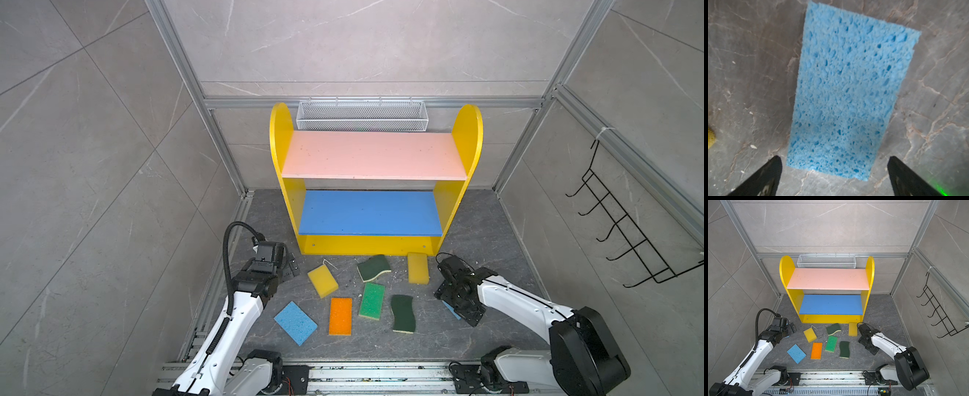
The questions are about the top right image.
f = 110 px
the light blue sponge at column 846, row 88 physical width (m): 0.075
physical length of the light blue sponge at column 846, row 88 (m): 0.120
